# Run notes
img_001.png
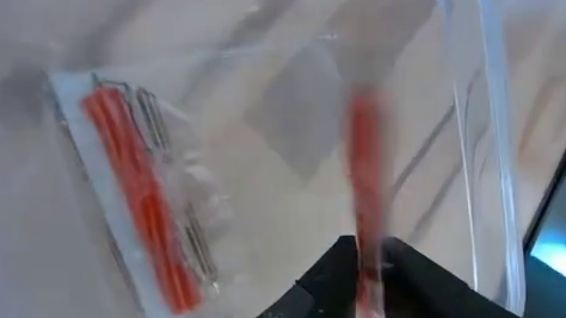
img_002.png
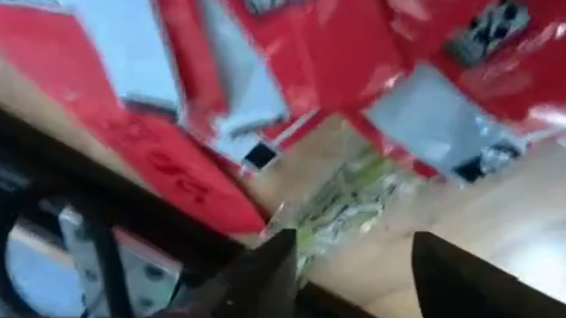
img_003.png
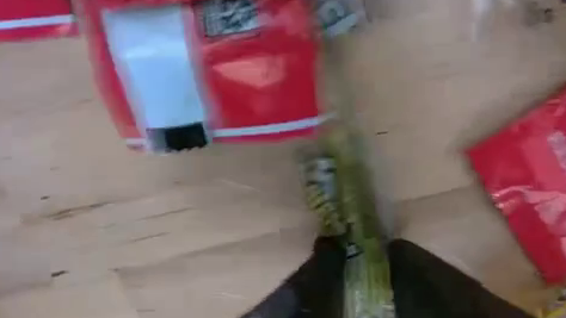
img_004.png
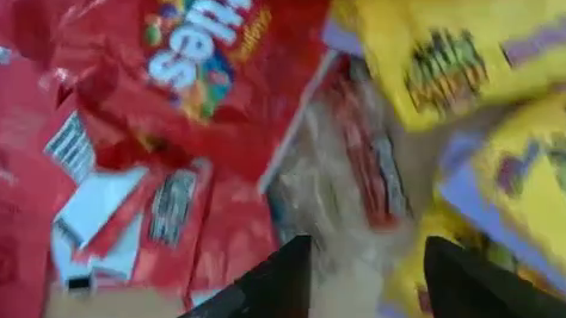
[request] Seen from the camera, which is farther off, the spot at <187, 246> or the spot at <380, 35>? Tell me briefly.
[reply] I'd go with the spot at <187, 246>.
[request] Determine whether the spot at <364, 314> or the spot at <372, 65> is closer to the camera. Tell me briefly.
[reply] The nearer one is the spot at <372, 65>.
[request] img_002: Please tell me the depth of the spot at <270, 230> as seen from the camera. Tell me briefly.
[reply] The spot at <270, 230> sits about 6in away.
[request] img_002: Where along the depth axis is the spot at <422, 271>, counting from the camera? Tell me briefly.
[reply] That's 4in.
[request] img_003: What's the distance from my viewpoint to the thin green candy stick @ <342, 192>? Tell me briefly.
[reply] That's 4in.
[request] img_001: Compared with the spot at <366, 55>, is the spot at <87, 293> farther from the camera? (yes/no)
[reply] no
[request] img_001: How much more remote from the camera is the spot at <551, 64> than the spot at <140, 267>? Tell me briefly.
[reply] Estimated 5in.
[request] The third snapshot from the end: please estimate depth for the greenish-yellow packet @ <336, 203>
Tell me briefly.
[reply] Close to 5in.
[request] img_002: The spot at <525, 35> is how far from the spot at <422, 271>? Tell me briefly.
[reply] 2in or so.
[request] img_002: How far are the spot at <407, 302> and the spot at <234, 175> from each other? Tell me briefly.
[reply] About 4in.
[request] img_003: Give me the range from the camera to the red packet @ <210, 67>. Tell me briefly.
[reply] Looks like 3in.
